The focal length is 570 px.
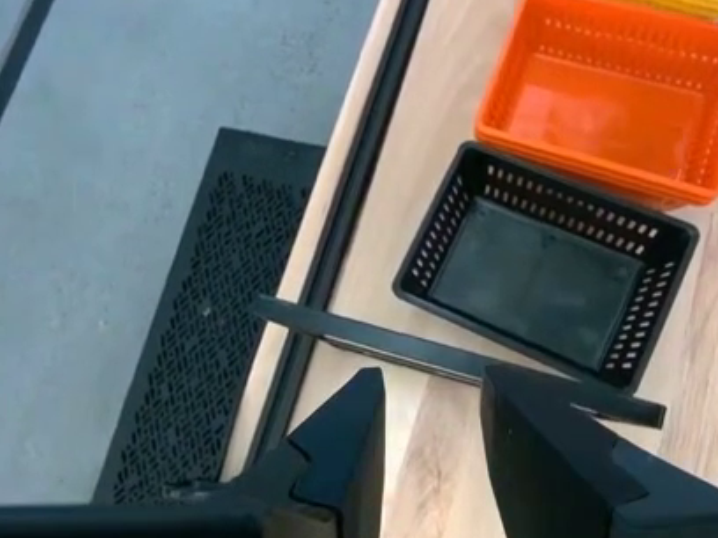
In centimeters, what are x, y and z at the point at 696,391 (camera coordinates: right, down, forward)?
(24.9, 9.0, 40.6)

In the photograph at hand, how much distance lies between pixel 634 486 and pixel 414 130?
42.1 centimetres

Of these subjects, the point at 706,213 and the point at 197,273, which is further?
the point at 197,273

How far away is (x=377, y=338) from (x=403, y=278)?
0.096 m

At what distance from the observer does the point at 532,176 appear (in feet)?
1.209

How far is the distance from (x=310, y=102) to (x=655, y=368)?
1.266m

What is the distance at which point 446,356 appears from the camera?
269 millimetres

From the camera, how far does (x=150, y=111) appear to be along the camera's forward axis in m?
1.615

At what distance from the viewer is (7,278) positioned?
1.560 meters

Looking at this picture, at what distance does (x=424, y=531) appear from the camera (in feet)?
1.363

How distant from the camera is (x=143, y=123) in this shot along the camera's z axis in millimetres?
1608

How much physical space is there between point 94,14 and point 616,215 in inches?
72.24

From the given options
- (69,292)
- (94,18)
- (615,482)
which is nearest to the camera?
(615,482)

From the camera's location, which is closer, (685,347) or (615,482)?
(615,482)

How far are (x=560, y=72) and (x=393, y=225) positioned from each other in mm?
170

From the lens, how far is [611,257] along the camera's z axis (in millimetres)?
393

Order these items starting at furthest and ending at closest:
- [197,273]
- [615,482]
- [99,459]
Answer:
[99,459]
[197,273]
[615,482]

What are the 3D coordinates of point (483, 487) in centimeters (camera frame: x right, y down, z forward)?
(9.3, 16.4, 41.6)

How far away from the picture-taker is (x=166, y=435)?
2.492 ft

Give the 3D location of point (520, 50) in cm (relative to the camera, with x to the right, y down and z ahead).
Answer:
(11.4, -15.5, 40.5)

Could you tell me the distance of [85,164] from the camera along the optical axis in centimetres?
161.0

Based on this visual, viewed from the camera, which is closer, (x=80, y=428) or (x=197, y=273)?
(x=197, y=273)

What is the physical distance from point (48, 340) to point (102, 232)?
0.310 m
